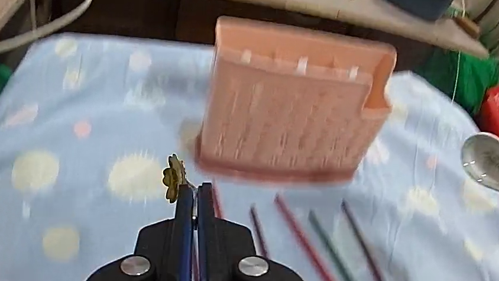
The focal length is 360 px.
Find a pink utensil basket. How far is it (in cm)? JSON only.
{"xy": [292, 109], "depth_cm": 31.6}
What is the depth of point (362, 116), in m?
0.319
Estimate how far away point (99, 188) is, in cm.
34.0
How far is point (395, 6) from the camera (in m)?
0.791
